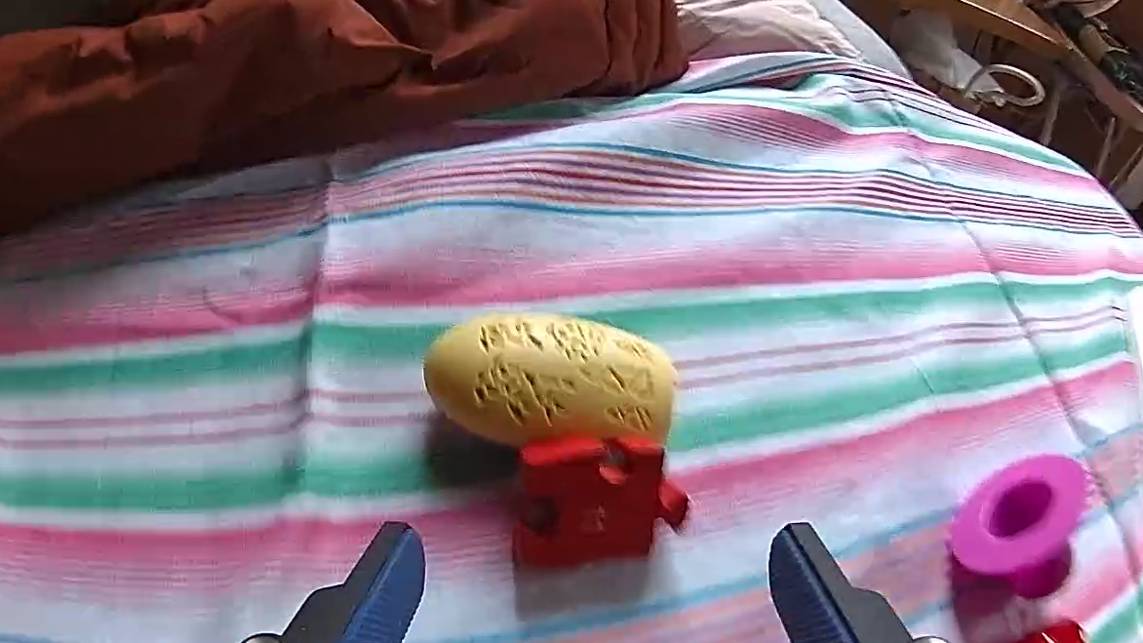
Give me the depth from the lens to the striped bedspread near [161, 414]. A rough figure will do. ~16 cm
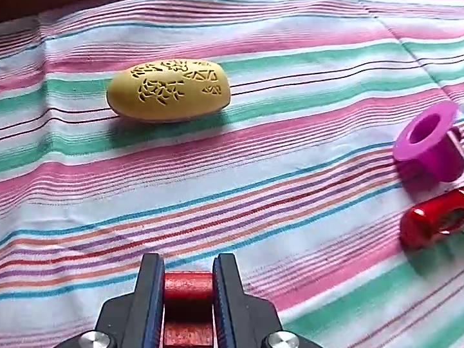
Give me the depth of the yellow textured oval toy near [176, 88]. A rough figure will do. ~23 cm
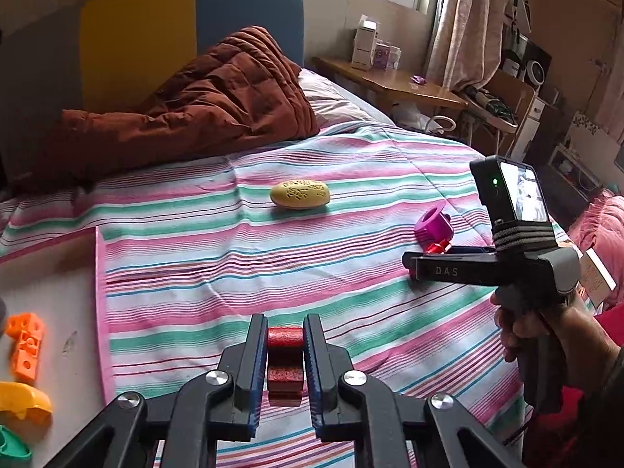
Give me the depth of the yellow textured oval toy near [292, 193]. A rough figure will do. ~34 cm
